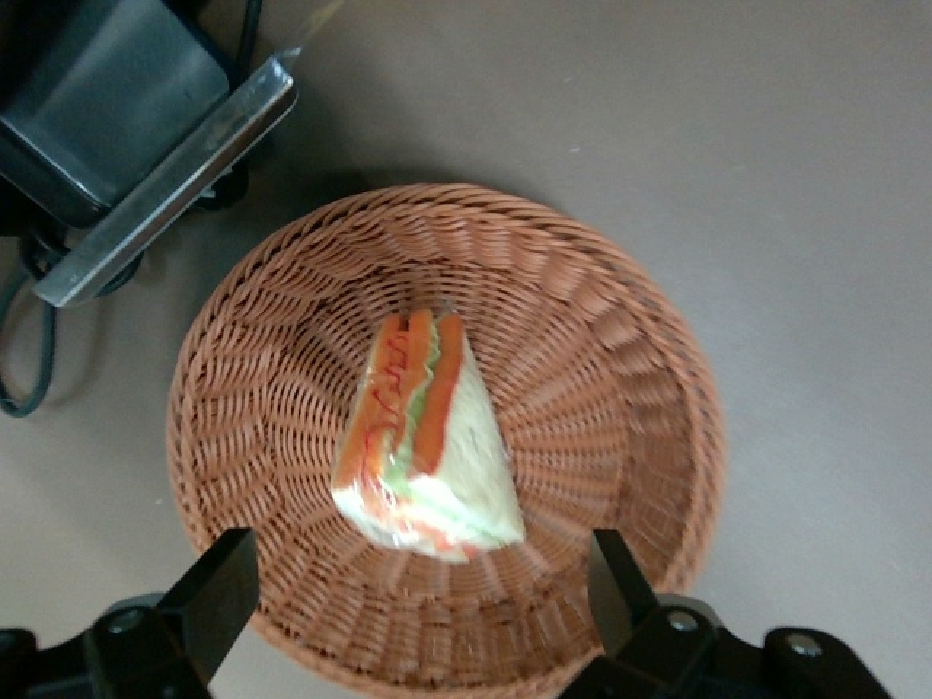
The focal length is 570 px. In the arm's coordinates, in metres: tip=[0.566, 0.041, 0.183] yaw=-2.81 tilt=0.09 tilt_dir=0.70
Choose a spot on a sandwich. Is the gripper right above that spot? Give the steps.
Sandwich: pixel (423, 439)
Where the gripper would land: (449, 463)
Gap right in the image ≈ -0.011 m
Gap up in the image ≈ 0.008 m
Image right, in the arm's axes = (cos(yaw), sin(yaw)) = (cos(-2.81), sin(-2.81)) = (-0.946, -0.326)
Image up, in the arm's axes = (-sin(yaw), cos(yaw)) = (0.326, -0.946)
Move = gap right × image right + gap up × image up = -0.011 × (-0.946, -0.326) + 0.008 × (0.326, -0.946) = (0.013, -0.004) m
New position = tip + move = (0.566, 0.041) + (0.013, -0.004) = (0.579, 0.037) m
Length of the move = √(0.013² + (-0.004)²) = 0.014 m
Lined up (within 0.02 m)? 0.014 < 0.02, so yes
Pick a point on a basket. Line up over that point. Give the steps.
Basket: pixel (613, 337)
Where the gripper would land: (449, 463)
Gap right in the image ≈ 0.077 m
Gap up in the image ≈ 0.034 m
Image right, in the arm's axes = (cos(yaw), sin(yaw)) = (cos(-2.81), sin(-2.81)) = (-0.946, -0.326)
Image up, in the arm's axes = (-sin(yaw), cos(yaw)) = (0.326, -0.946)
Move = gap right × image right + gap up × image up = 0.077 × (-0.946, -0.326) + 0.034 × (0.326, -0.946) = (-0.062, -0.057) m
New position = tip + move = (0.566, 0.041) + (-0.062, -0.057) = (0.504, -0.016) m
Length of the move = √((-0.062)² + (-0.057)²) = 0.084 m
Already lined up (within 0.02 m)? 0.084 ≥ 0.02, so no
